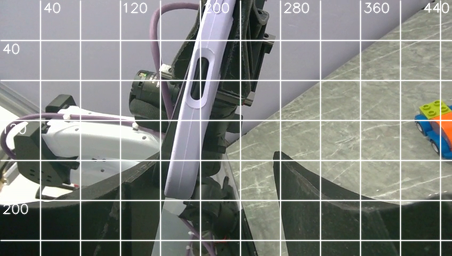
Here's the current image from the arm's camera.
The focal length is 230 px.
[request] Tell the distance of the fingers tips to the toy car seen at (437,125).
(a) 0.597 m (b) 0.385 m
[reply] b
